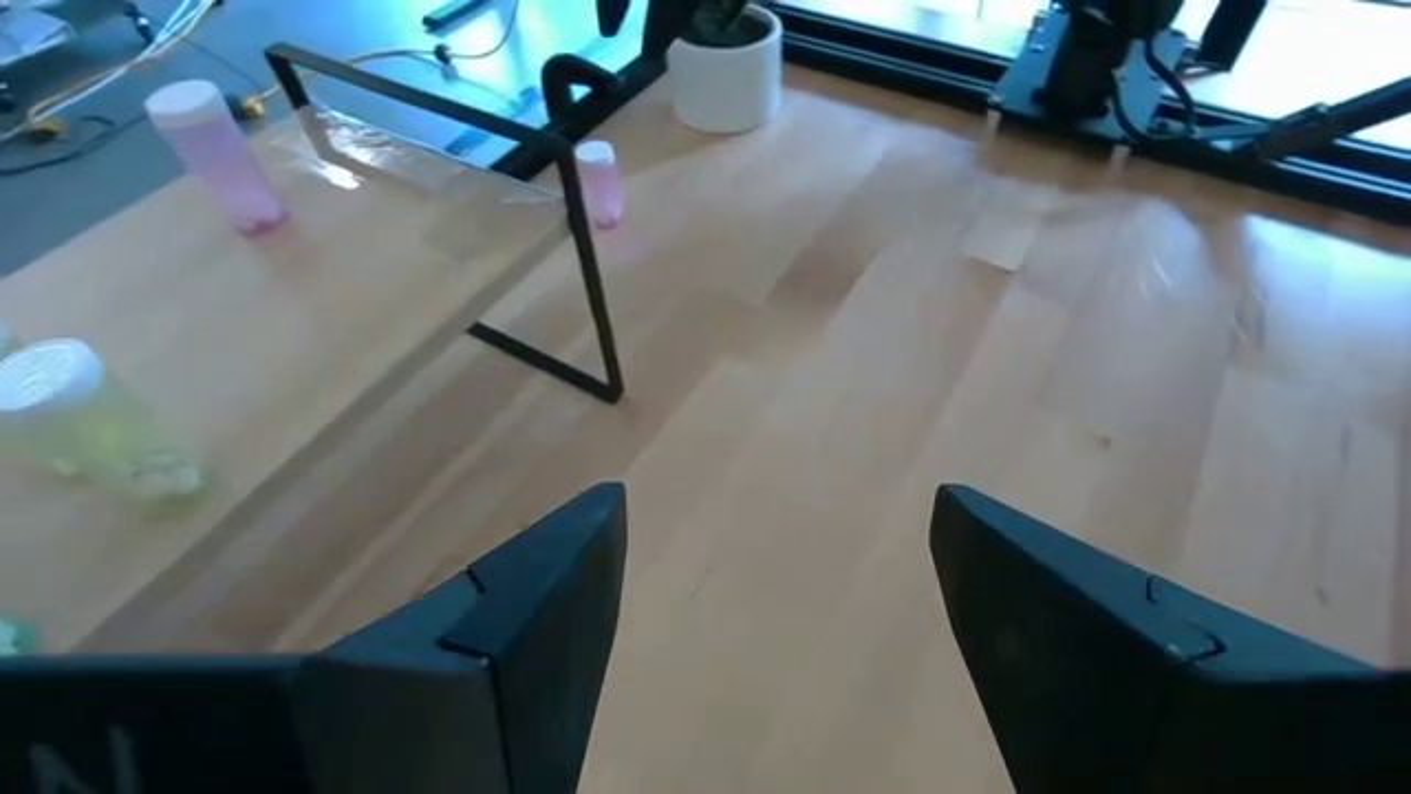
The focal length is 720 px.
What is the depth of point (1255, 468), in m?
0.404
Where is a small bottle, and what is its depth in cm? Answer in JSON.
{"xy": [596, 155], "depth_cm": 51.2}
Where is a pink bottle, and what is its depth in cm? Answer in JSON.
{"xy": [188, 111], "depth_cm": 28.6}
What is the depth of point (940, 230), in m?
0.542
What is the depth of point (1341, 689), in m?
0.042
